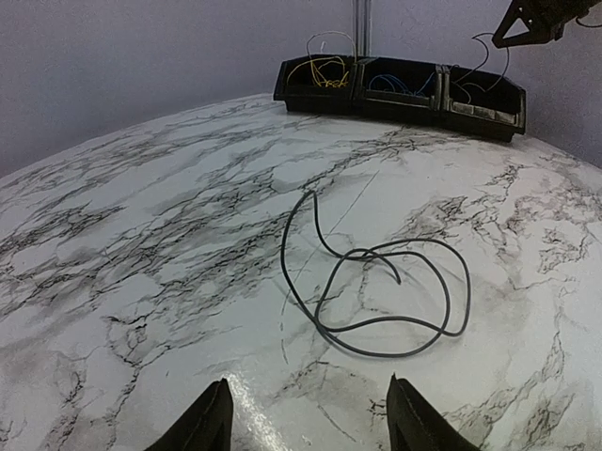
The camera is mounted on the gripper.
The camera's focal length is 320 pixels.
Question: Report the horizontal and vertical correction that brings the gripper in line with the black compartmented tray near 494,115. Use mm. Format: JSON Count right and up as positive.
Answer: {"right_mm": 246, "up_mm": 81}

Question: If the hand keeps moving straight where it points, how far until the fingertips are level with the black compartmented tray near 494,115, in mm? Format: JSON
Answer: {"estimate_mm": 323}

